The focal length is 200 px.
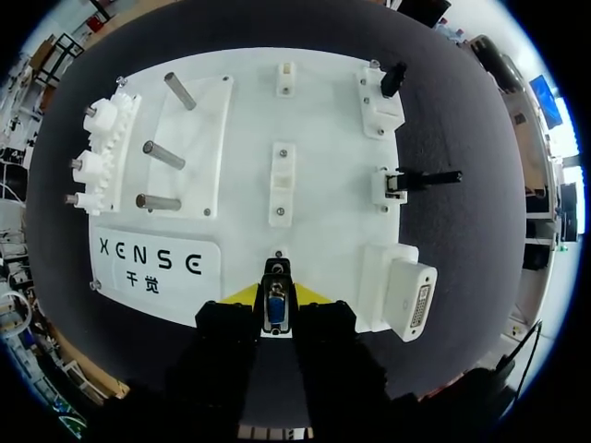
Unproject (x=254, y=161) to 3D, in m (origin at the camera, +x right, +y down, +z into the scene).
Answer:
(-0.021, -0.038, 0.134)

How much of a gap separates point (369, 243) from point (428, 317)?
0.131 m

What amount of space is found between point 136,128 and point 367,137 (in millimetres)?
205

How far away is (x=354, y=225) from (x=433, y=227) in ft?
0.305

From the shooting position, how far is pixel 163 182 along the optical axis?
0.126 m

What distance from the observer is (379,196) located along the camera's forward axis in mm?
125

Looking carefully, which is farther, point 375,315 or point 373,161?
point 373,161

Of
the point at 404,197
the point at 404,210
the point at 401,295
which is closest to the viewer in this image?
the point at 401,295

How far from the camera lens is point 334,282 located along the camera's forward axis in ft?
0.447

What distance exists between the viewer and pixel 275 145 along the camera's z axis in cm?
13.3

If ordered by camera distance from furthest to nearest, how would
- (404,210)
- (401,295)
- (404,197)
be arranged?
(404,210) > (404,197) > (401,295)

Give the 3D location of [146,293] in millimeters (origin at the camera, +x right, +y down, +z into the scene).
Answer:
(-119, 67, 128)

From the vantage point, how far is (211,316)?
0.244 feet

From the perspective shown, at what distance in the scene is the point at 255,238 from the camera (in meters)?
0.134

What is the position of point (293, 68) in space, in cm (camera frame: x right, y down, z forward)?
(0.7, -11.6, 12.2)

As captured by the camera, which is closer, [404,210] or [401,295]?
[401,295]

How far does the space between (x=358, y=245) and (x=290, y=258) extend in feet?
0.169

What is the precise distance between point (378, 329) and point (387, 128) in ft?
0.495

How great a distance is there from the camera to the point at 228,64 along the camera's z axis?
0.133 metres

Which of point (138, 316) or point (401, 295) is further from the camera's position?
point (138, 316)

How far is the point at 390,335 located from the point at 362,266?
0.307ft

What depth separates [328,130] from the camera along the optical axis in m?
0.136

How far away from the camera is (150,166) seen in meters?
0.127
